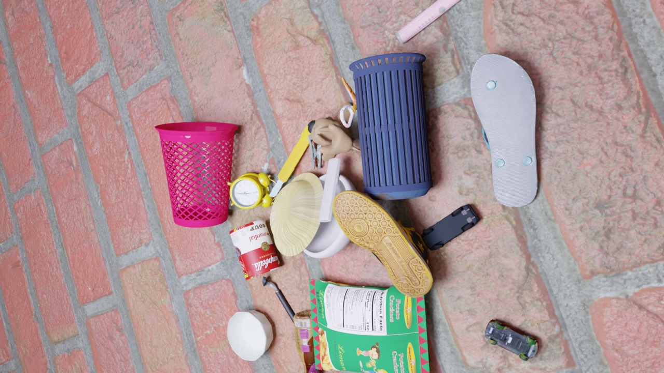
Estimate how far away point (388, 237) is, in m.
0.848
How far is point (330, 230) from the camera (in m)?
0.943
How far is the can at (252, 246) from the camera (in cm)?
109.3
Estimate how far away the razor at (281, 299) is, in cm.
110.8
